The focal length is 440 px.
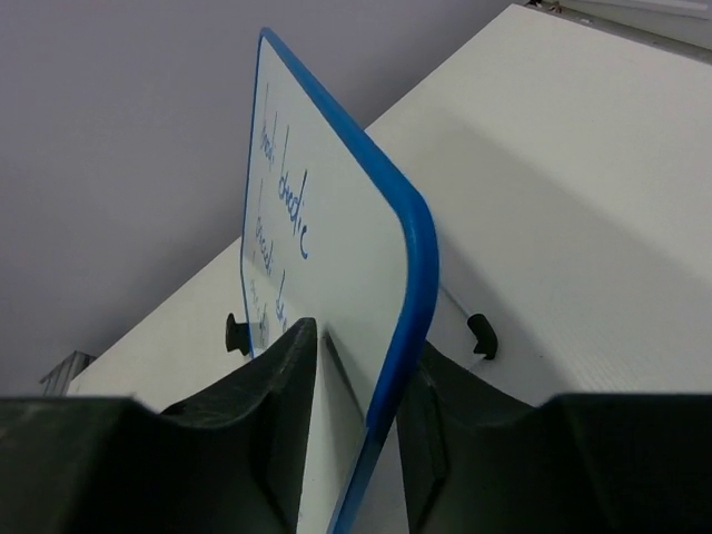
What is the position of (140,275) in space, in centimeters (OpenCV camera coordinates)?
(-28.5, 1.3, 58.4)

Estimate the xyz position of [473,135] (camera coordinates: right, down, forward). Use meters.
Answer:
(0.098, -0.106, 0.356)

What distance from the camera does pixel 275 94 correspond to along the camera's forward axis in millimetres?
230

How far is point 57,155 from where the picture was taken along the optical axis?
18.41 inches

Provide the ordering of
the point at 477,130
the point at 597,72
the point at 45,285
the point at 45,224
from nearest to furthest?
the point at 597,72 → the point at 477,130 → the point at 45,224 → the point at 45,285

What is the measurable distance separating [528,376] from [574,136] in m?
0.168

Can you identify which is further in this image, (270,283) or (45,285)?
(45,285)

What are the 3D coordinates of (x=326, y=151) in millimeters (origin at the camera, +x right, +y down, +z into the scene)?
(-9, -37, 141)

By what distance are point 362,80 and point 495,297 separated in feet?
1.123

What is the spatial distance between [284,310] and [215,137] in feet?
1.167

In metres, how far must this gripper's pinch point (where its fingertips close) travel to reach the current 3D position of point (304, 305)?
0.028

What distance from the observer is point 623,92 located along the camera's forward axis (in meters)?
0.284

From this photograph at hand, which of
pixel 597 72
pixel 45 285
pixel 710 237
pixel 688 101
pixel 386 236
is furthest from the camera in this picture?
pixel 45 285

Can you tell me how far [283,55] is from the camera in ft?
0.710

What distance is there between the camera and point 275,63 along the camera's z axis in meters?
0.227

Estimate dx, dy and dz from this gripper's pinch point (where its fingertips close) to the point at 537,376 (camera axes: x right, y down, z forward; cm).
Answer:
(9.4, 3.6, 6.6)

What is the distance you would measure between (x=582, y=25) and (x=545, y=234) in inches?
8.28

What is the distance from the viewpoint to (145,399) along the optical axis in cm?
43.9

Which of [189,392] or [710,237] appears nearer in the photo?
[710,237]

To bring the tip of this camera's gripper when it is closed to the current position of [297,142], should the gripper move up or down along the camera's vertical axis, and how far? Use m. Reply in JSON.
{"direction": "up", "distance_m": 0.070}

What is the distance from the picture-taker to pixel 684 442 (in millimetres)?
31

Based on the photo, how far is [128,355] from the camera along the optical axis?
1.726 feet

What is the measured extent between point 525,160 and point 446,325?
0.132m

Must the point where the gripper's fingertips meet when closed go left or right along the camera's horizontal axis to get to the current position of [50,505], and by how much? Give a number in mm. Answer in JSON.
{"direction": "left", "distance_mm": 17}

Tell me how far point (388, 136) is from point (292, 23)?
155 millimetres

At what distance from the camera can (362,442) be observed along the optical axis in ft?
0.362

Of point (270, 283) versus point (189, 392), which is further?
point (189, 392)
